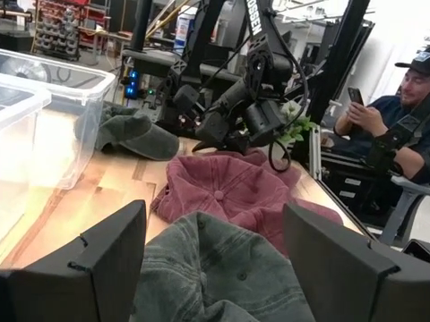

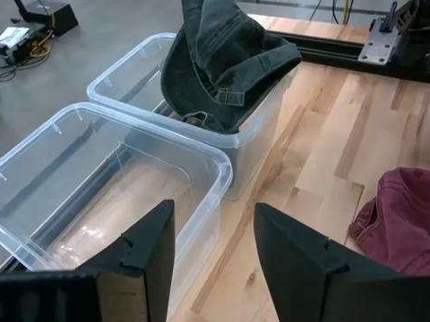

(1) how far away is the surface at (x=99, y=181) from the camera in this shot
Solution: The surface at (x=99, y=181) sits about 45.8 centimeters away.
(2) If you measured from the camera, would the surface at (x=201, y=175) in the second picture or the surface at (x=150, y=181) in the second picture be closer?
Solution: The surface at (x=201, y=175) in the second picture, it seems.
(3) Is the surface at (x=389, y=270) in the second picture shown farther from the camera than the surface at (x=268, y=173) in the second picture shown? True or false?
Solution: false
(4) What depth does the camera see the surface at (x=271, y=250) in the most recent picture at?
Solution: About 9.0 centimeters from the camera.
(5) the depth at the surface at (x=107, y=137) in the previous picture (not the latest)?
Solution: About 49.9 centimeters.
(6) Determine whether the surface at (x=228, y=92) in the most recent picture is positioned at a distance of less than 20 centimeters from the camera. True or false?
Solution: false
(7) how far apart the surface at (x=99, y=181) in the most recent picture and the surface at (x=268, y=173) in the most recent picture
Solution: Somewhere around 27.2 centimeters.
